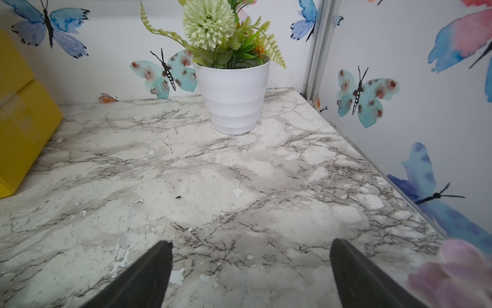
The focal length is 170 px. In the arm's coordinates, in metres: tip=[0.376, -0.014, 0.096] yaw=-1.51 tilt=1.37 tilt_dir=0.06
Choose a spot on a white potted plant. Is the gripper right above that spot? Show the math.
White potted plant: pixel (233, 48)
Spot straight below the gripper: (246, 301)
Offset right in the image ≈ -0.024 m
Offset up in the image ≈ 0.222 m
Image right, in the arm's axes = (cos(yaw), sin(yaw)) = (cos(-1.51), sin(-1.51)) = (0.061, -0.998)
Image up, in the arm's axes = (-sin(yaw), cos(yaw)) = (0.998, 0.061)
Move = offset right * image right + offset up * image up = -0.024 * (0.061, -0.998) + 0.222 * (0.998, 0.061) = (0.220, 0.037) m
Target = tip + move = (0.376, -0.014) + (0.220, 0.037) = (0.596, 0.023) m
Length of the move = sqrt(0.220^2 + 0.037^2) = 0.223 m
Lined up (within 0.02 m)? 0.223 >= 0.02, so no
